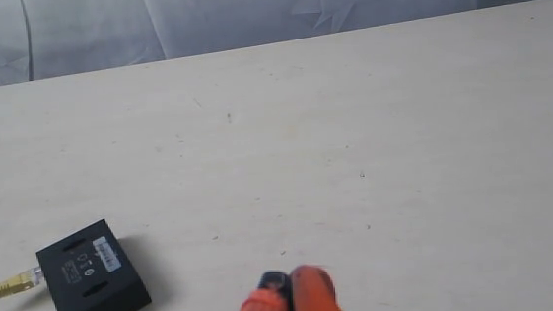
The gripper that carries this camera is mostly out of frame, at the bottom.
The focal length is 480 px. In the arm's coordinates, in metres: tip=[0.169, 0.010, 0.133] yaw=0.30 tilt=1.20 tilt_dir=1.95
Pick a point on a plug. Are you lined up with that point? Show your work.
Plug: at (19, 281)
Spot straight below the gripper: below the image
Error right in the image ≈ -0.220 m
Error up in the image ≈ 0.138 m
Image right, in the arm's axes = (cos(yaw), sin(yaw)) = (cos(0.30), sin(0.30)) = (0.955, 0.296)
Image up, in the arm's axes = (-sin(yaw), cos(yaw)) = (-0.296, 0.955)
Move = error right · image right + error up · image up = -0.220 · (0.955, 0.296) + 0.138 · (-0.296, 0.955) = (-0.251, 0.067) m
New position = tip + move = (0.169, 0.010) + (-0.251, 0.067) = (-0.082, 0.077) m
Distance to move = √((-0.251)² + 0.067²) = 0.260 m
Lined up (within 0.02 m)? 0.260 ≥ 0.02, so no
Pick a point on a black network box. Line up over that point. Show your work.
Black network box: at (92, 279)
Spot straight below the gripper: below the image
Error right in the image ≈ -0.157 m
Error up in the image ≈ 0.125 m
Image right, in the arm's axes = (cos(yaw), sin(yaw)) = (cos(0.30), sin(0.30)) = (0.955, 0.296)
Image up, in the arm's axes = (-sin(yaw), cos(yaw)) = (-0.296, 0.955)
Move = error right · image right + error up · image up = -0.157 · (0.955, 0.296) + 0.125 · (-0.296, 0.955) = (-0.187, 0.073) m
New position = tip + move = (0.169, 0.010) + (-0.187, 0.073) = (-0.018, 0.083) m
Distance to move = √((-0.187)² + 0.073²) = 0.201 m
Lined up before moving (within 0.02 m)? 0.201 ≥ 0.02, so no
